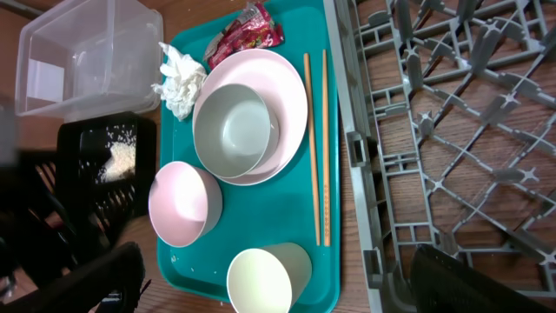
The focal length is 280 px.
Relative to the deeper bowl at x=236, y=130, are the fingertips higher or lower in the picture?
Lower.

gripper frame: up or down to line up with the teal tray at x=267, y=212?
Down.

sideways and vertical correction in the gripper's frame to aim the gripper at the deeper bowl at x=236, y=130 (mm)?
58 millimeters to the left, then 64 millimeters down.

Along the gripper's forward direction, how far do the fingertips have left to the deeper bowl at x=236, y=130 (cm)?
~30.8 centimeters.

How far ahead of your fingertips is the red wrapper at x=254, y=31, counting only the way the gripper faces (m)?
~0.340 meters.

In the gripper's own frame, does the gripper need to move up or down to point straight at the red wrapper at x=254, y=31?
Up.

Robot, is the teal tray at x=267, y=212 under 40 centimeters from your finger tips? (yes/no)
Yes.

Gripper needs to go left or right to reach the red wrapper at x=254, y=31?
Left.

